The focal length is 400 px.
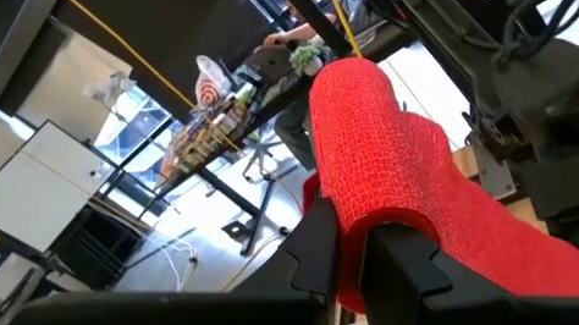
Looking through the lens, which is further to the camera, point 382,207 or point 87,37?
point 87,37

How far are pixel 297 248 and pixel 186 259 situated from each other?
163.42 inches

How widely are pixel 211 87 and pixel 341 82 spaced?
11.525ft

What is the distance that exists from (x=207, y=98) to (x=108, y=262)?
2668 mm

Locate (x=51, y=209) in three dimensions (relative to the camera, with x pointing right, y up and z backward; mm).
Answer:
(-2576, -508, -4399)

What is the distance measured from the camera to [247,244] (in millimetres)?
3305

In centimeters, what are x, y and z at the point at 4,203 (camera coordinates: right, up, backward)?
(-292.6, -41.8, -417.4)

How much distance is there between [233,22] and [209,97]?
0.686m

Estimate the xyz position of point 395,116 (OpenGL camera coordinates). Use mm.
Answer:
(32, 14, -119)

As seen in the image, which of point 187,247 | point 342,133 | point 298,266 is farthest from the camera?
point 187,247

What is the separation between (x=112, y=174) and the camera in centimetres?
493.9

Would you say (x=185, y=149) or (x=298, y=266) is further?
(x=185, y=149)

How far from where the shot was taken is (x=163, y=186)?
9.239ft

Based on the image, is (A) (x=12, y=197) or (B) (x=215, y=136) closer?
(B) (x=215, y=136)

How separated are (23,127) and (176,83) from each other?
93.33 inches

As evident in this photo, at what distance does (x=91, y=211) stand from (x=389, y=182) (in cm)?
544.9

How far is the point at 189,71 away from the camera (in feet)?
12.237

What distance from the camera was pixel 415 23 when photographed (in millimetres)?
450

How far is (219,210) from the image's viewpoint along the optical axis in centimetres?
423.8

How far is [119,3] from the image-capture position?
3500 millimetres

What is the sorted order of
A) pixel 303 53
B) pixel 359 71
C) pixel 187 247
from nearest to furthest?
1. pixel 359 71
2. pixel 303 53
3. pixel 187 247

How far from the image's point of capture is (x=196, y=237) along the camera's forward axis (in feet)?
13.803

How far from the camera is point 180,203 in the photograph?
532.2cm
